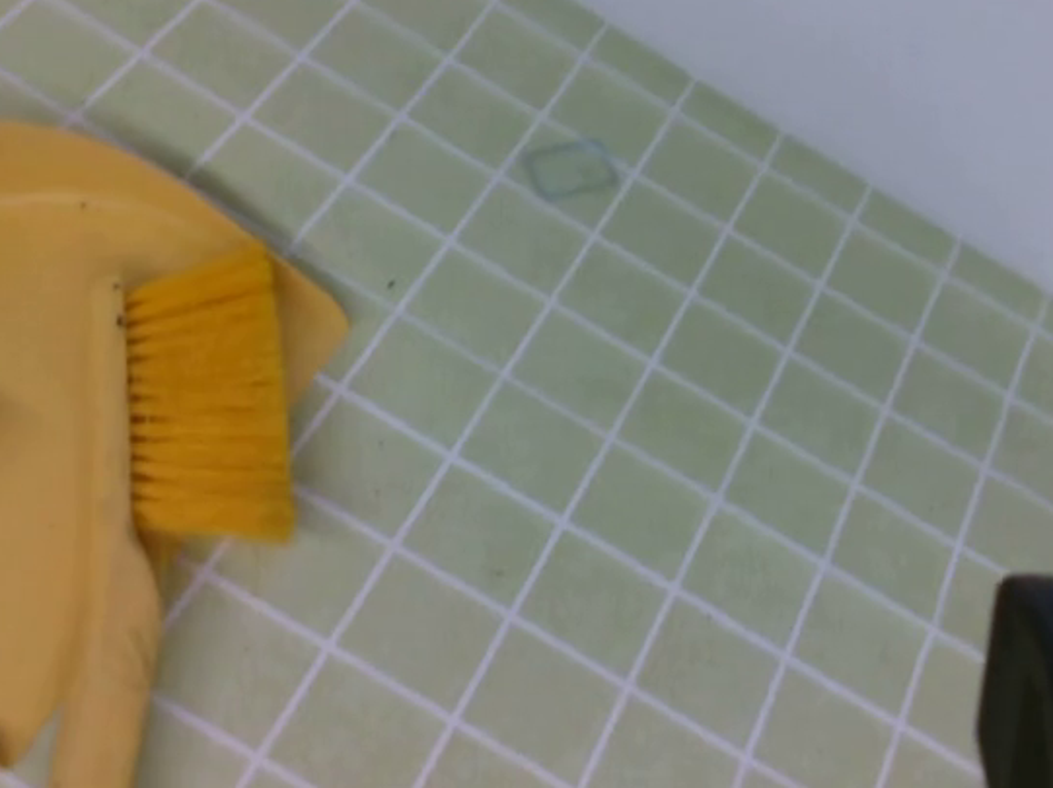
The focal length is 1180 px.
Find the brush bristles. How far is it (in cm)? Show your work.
Position in the image: (211, 419)
Opposite edges: (129, 398), (287, 392)
Span in the image = sqrt((287 - 129)^2 + (398 - 392)^2) = 158 px
True span ≈ 5.5 cm
Distance = focal length * true span / span in the image = 1180 * 5.5 / 158 = 41.1 cm
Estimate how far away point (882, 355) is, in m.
0.532
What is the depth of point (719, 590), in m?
0.454
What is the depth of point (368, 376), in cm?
45.2
